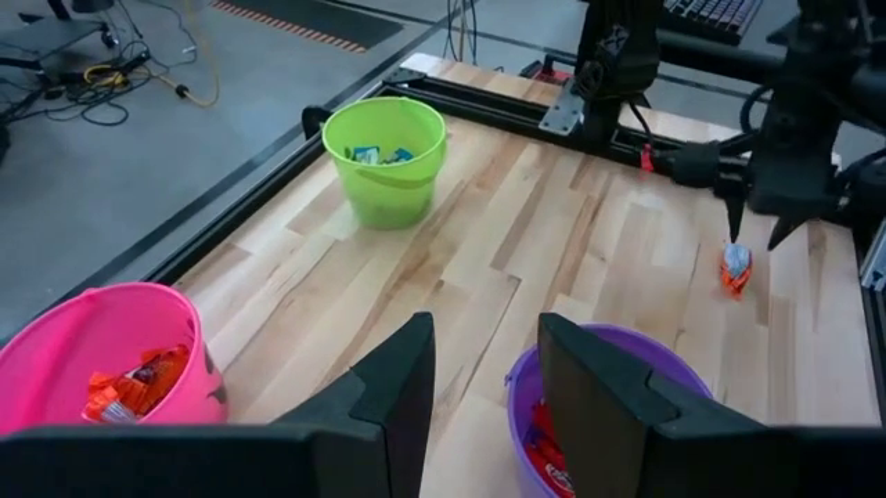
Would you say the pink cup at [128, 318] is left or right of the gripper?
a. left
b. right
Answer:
a. left
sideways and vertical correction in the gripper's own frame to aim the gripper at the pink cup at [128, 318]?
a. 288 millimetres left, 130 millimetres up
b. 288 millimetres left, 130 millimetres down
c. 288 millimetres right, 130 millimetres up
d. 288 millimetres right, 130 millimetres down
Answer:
b. 288 millimetres left, 130 millimetres down
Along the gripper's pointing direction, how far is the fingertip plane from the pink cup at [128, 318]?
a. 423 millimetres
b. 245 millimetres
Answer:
b. 245 millimetres
